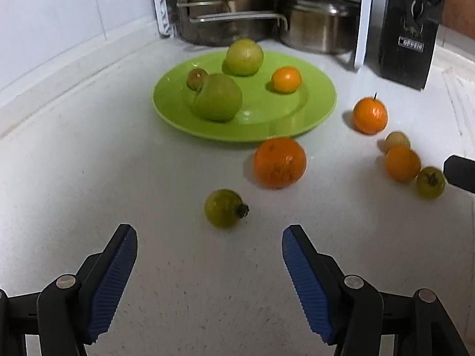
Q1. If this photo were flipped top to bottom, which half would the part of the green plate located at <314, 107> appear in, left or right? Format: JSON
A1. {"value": "right"}

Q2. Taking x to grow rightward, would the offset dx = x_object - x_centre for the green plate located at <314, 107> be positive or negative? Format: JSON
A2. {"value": "positive"}

